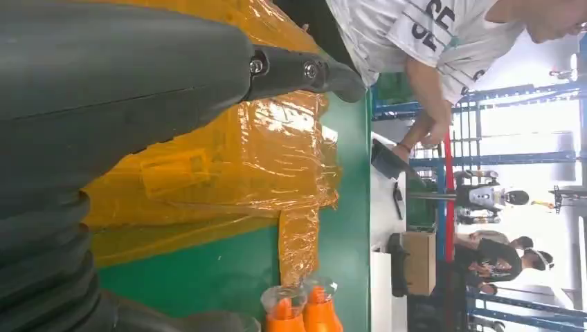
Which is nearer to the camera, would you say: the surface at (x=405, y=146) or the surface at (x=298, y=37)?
The surface at (x=298, y=37) is closest.
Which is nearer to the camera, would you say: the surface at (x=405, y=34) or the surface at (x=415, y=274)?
The surface at (x=405, y=34) is closest.
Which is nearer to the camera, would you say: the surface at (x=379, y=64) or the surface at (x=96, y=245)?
The surface at (x=96, y=245) is closest.
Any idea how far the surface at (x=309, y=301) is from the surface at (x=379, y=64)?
753mm
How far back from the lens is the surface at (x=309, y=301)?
Maybe 450mm.
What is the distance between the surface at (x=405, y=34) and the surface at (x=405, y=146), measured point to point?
Just about 364mm.
